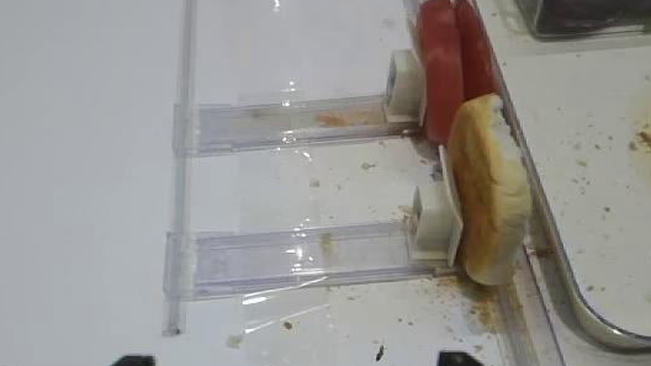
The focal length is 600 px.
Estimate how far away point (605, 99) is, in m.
0.378
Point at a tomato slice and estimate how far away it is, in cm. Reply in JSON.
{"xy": [439, 37], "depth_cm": 32.2}
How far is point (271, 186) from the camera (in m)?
0.357
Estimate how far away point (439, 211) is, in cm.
28.6
